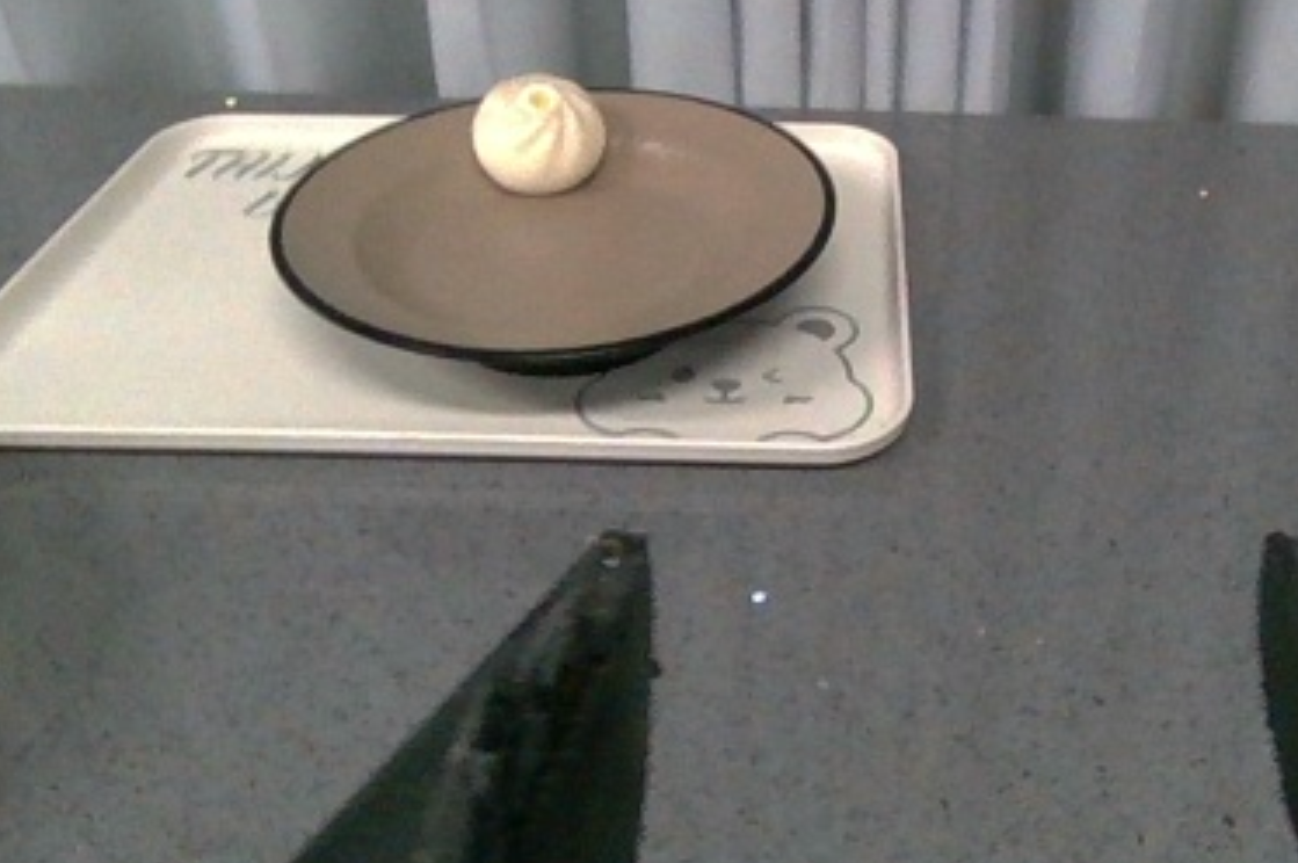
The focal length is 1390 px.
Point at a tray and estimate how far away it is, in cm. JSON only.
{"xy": [154, 332], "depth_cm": 56.3}
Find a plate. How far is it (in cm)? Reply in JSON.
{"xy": [701, 214], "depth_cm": 60.2}
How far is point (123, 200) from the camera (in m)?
0.654
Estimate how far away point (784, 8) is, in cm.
72.4
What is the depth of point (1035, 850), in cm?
34.6
